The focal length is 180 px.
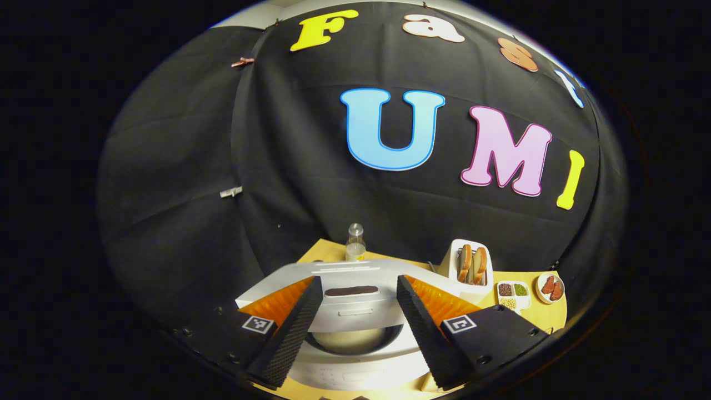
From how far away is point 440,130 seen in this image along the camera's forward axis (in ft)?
1.479

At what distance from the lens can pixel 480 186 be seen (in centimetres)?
47.4

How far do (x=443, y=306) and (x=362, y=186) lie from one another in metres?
0.527

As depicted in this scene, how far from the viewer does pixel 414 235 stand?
0.605 meters

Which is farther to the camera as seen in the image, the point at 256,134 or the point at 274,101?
the point at 256,134

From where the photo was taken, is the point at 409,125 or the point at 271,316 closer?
the point at 271,316

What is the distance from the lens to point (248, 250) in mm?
769

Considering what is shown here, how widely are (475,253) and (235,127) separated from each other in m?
0.966

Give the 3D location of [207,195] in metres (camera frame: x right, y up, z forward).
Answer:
(-0.593, 0.036, 0.532)

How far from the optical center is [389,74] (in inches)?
16.09

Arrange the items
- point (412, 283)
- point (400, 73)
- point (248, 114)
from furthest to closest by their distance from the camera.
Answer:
1. point (248, 114)
2. point (400, 73)
3. point (412, 283)

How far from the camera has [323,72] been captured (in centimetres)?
44.9

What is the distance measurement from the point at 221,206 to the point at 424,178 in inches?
31.53

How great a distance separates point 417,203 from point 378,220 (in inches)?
6.15

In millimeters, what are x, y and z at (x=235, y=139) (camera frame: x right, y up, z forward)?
(-500, 304, 574)

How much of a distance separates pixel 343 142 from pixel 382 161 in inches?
5.87

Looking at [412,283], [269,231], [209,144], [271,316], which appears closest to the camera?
[271,316]

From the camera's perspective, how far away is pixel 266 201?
706mm

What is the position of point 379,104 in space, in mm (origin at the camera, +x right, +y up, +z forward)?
(76, 346, 465)

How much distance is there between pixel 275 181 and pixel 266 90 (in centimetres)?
44.3

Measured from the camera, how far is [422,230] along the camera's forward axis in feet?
1.934

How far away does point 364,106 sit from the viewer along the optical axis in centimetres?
48.2
